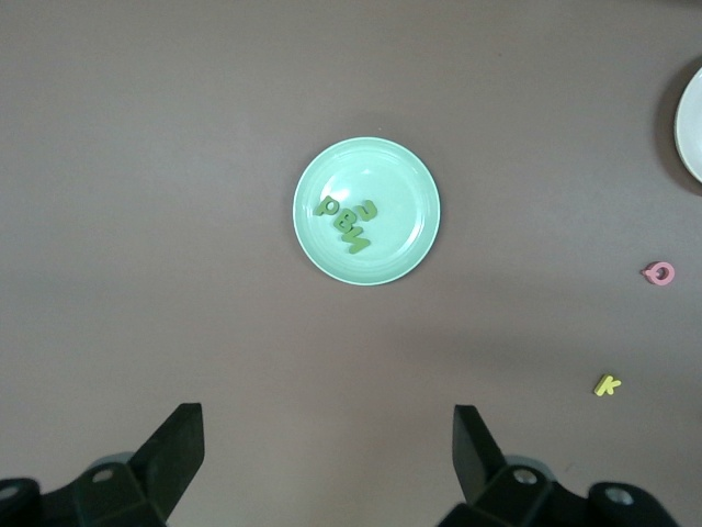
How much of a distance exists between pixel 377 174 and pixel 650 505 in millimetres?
527

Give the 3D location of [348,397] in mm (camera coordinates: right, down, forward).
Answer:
(-9, 194, 635)

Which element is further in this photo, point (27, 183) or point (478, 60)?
point (27, 183)

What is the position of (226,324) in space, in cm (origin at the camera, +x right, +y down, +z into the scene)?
(-19.0, 8.3, 62.9)

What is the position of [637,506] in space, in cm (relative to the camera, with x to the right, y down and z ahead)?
(6.1, 5.2, 9.1)

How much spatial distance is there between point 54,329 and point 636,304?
861 mm

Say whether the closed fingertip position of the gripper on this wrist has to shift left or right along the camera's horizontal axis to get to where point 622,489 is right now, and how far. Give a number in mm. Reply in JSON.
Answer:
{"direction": "right", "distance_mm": 72}

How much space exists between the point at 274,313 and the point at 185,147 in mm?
268

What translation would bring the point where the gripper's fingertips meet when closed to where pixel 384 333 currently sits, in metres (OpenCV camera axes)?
(0.054, 0.033, 0.457)

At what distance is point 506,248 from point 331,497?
18.15 inches

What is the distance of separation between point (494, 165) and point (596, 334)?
286 millimetres

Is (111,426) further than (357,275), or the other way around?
(111,426)

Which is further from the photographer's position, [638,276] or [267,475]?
[267,475]

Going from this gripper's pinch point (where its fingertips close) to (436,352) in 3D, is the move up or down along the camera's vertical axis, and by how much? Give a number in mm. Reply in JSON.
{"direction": "down", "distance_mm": 62}

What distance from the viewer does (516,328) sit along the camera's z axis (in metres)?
0.61

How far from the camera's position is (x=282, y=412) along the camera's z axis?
0.64 metres

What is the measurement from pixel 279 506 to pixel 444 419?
11.54 inches

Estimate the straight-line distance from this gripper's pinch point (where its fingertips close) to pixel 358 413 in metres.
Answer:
0.50

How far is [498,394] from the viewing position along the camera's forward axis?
2.054ft

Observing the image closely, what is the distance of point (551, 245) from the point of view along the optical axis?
0.60 metres

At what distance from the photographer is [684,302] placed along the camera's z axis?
1.973ft

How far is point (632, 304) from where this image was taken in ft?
1.98

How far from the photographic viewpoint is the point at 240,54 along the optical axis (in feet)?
1.91

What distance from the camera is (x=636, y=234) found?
0.59 m

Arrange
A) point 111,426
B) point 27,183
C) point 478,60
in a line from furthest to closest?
point 111,426, point 27,183, point 478,60

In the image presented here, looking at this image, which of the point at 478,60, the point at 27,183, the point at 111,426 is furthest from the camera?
the point at 111,426

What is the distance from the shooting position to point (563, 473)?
0.64 meters
